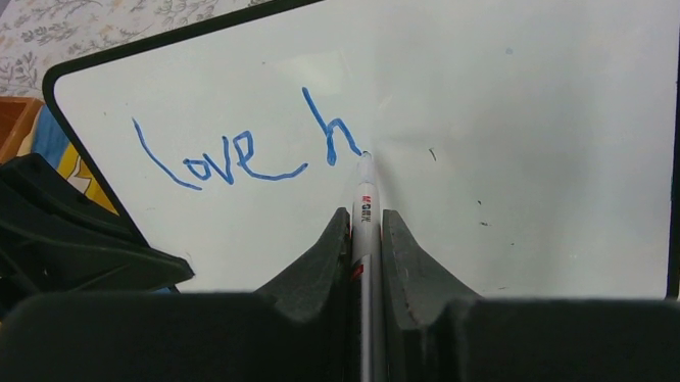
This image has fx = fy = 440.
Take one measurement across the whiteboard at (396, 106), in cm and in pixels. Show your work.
Actual size ≈ 29.5 cm
Endpoints: (56, 106), (675, 106)
Apparent size = 675 − 56 = 619 px
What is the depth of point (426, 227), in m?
0.231
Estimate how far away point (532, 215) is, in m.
0.218
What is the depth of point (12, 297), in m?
0.254
